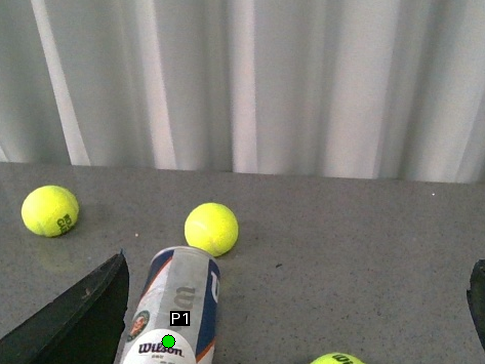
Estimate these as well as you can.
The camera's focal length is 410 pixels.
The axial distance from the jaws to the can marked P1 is 136 mm.
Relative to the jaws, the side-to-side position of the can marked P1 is 79 mm to the left.
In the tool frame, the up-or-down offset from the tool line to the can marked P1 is 203 mm down.
